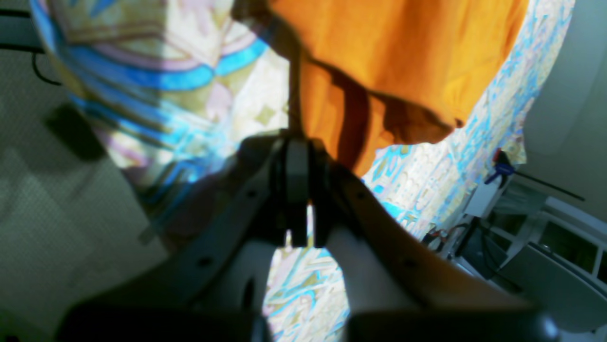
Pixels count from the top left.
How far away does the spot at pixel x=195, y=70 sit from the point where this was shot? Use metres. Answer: It's about 0.077 m away.
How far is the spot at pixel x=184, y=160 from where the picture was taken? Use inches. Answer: 3.6 in from the camera.
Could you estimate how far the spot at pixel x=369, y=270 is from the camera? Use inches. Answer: Around 2.7 in.
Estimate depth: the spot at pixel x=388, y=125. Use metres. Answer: Maybe 0.147 m.
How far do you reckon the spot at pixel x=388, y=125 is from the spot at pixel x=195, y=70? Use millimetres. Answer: Looks like 107 mm.
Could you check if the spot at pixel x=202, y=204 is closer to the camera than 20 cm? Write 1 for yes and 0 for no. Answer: 1
